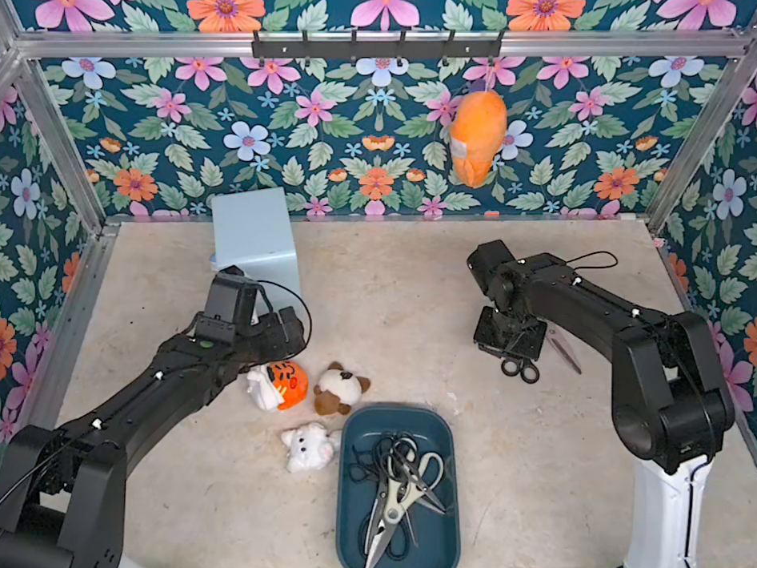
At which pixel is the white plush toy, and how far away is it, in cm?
(311, 447), 87.9 cm
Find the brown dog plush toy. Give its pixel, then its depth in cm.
(337, 390), 94.6 cm
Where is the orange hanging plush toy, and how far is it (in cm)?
(479, 120), 98.5 cm
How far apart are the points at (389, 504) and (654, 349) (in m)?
0.450
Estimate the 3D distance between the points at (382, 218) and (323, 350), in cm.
35.9
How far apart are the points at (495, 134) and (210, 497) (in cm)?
73.6
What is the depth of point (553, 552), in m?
0.826
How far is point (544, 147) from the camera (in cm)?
114.0
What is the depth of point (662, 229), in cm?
124.9
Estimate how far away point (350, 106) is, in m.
1.057
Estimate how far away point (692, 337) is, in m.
0.561
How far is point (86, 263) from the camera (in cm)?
122.2
